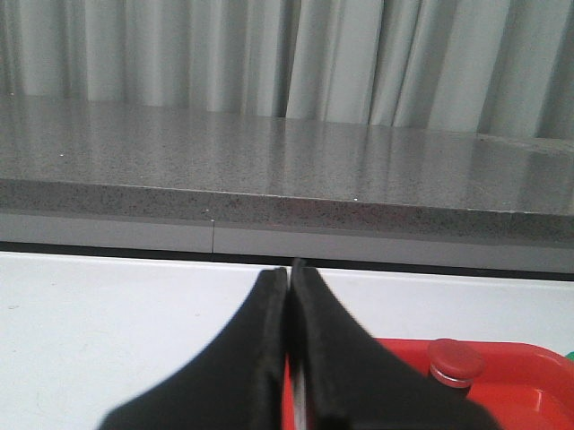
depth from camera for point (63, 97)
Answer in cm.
The depth is 114.6 centimeters.
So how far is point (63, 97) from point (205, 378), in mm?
The distance is about 1250 millimeters.
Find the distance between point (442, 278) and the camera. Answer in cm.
It's about 58.7 centimeters away.
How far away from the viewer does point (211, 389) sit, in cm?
The depth is 6.5 centimeters.
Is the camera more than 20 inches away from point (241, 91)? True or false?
True.
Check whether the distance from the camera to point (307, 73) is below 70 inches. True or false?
True.
